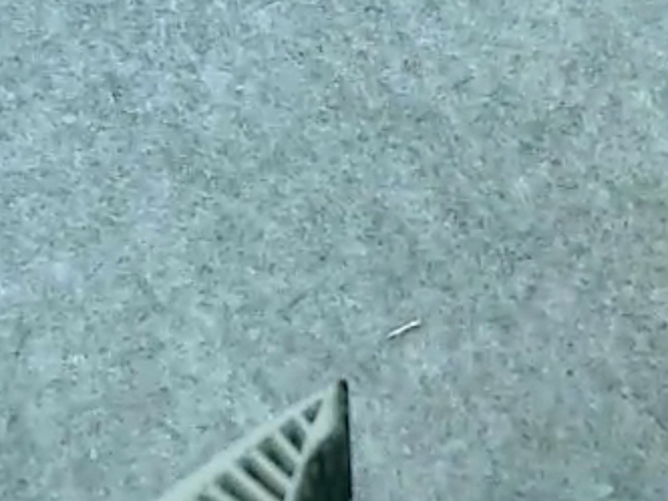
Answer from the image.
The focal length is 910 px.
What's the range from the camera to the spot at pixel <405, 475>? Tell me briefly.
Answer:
22.9 cm, roughly.
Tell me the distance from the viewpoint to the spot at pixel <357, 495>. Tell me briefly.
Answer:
Roughly 22.7 cm from the viewpoint.
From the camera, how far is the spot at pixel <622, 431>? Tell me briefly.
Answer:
About 23.2 cm from the camera.
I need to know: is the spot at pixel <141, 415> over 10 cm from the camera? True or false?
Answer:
true
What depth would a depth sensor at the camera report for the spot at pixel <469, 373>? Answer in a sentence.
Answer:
It's about 23.5 cm away.
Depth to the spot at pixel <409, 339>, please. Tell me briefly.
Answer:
About 23.7 cm.
